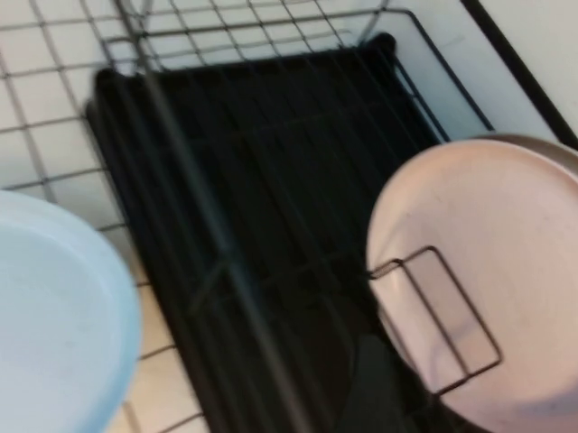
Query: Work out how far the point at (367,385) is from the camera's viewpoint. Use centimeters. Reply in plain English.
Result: Maybe 9.1cm.
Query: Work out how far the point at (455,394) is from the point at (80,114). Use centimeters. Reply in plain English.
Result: About 34.3cm.
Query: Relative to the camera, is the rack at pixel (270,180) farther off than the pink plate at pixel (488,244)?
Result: yep
